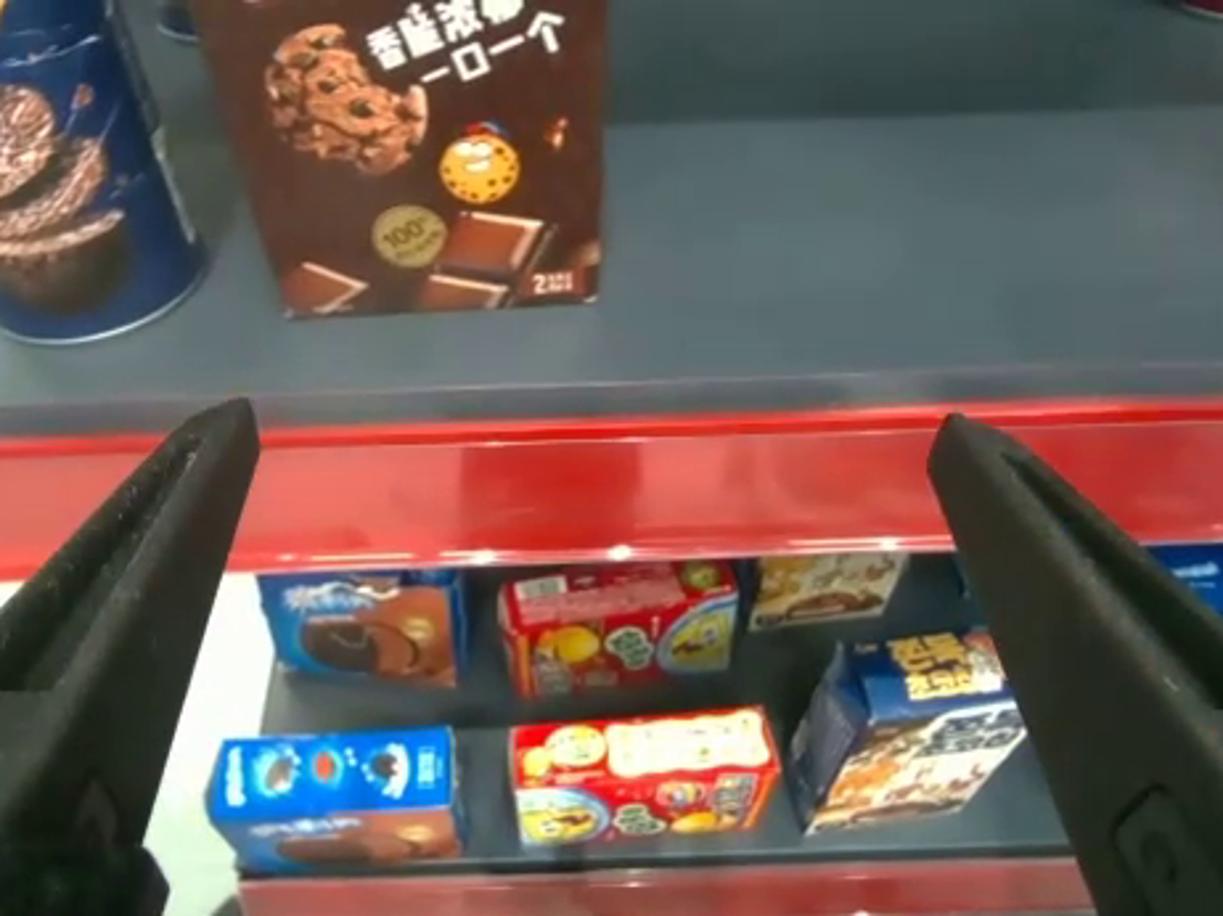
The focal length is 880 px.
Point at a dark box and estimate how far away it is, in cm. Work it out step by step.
Position in the image: (414, 109)
Opposite edges: (242, 158), (602, 158)
Size in the image = 602 − 242 = 360 px
Physical size ≈ 8.3 cm
Distance from the camera = focal length × physical size / size in the image = 880 × 8.3 / 360 = 20.3 cm
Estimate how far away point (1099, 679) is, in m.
0.09
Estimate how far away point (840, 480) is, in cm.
22.0
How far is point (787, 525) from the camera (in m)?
0.23
